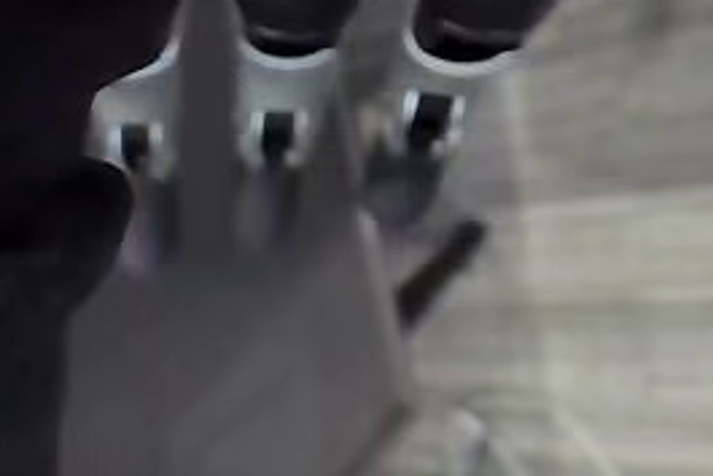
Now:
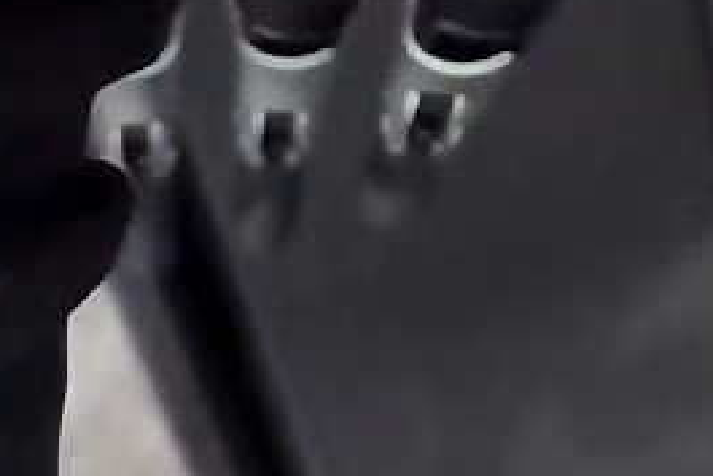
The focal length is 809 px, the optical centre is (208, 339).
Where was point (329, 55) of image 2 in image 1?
on the gripper
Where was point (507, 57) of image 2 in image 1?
on the gripper
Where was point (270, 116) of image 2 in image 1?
on the gripper
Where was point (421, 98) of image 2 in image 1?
on the gripper
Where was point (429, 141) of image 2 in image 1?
on the gripper
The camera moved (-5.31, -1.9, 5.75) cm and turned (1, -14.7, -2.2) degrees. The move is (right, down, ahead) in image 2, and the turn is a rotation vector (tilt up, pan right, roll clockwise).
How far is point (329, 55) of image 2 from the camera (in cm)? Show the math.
Same point in image 1: it moves with the camera, so can't triangulate
Depth by eye: about 14.6 cm
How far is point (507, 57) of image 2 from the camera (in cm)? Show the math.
Same point in image 1: it moves with the camera, so can't triangulate
Depth by eye: about 13.1 cm
